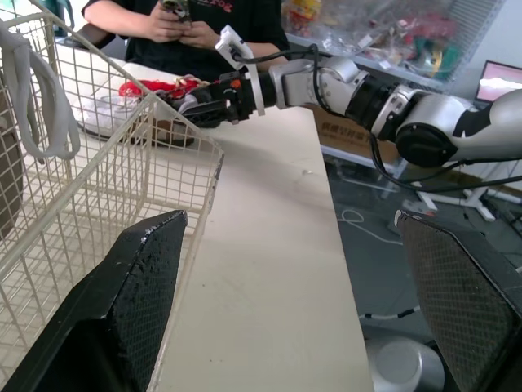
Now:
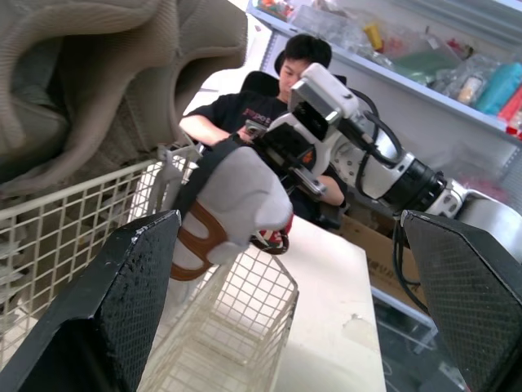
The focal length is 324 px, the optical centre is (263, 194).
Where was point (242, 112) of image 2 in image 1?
out of view
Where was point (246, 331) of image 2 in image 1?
[196, 208]
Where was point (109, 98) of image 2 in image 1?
out of view
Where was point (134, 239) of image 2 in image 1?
on the gripper
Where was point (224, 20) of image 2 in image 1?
out of view
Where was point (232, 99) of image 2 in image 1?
out of view
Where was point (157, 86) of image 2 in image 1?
out of view
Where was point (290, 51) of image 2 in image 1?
out of view
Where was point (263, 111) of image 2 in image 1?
out of view
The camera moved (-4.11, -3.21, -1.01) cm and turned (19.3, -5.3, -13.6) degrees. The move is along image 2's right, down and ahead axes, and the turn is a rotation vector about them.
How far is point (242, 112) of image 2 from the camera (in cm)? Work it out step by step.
In image 1: out of view, so can't triangulate
Estimated depth ≈ 118.7 cm
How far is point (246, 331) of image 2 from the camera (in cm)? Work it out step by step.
In image 1: (196, 208)
Lens distortion: small
With the camera's turn undone = (196, 208) rotated by (-19.3, 5.3, 13.6) degrees = (208, 307)
Disparity in x = 208 - 246 = -38 px
Pixels from centre = 208 - 263 = -55 px
Depth = (focal length * move right - pixels from centre * move ahead) / disparity = (324 * (-4.11) - (-55) * (-1.01)) / (-38) = (-1331.64 - 55.55) / (-38) = -1387.19 / (-38) = 36.5 cm
